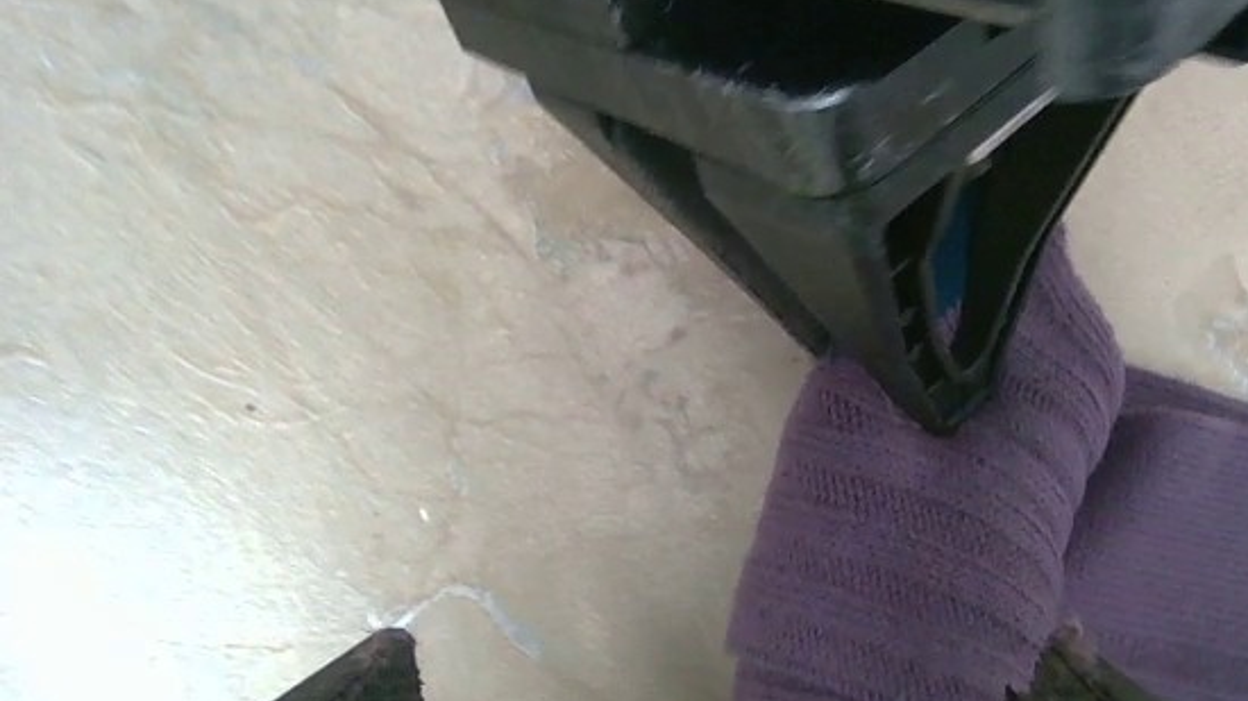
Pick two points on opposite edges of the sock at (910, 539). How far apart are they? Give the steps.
True size ≈ 5.0 cm
Edges: (765, 507), (1060, 572)
Size in pixels = √((1060 - 765)² + (572 - 507)²) = 302 px
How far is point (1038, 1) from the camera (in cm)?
5.1
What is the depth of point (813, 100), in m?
0.07
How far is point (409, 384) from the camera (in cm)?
15.6
